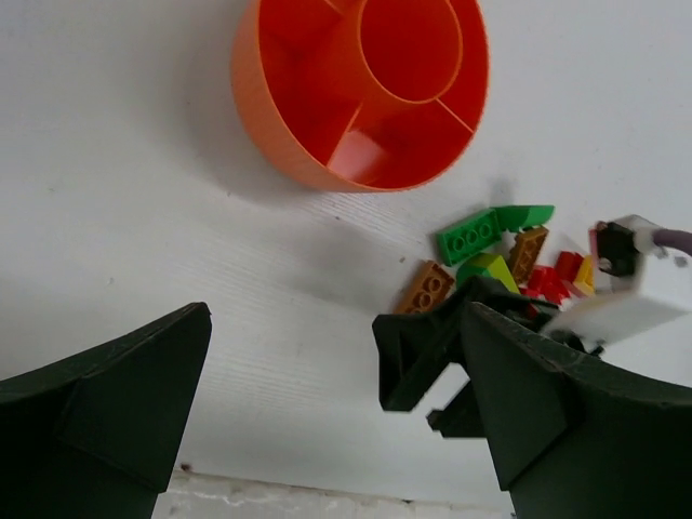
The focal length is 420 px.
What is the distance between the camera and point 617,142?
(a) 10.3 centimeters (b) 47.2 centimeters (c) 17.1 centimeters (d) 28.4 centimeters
(b) 47.2 centimeters
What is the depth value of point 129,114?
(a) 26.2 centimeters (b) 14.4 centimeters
(a) 26.2 centimeters
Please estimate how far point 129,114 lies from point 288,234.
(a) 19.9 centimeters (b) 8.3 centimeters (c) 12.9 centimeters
(c) 12.9 centimeters
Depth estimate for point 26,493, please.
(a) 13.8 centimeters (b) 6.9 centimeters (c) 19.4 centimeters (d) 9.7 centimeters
(b) 6.9 centimeters
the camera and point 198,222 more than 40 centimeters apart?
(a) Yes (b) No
(b) No
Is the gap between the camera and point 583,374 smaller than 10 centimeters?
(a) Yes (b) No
(a) Yes
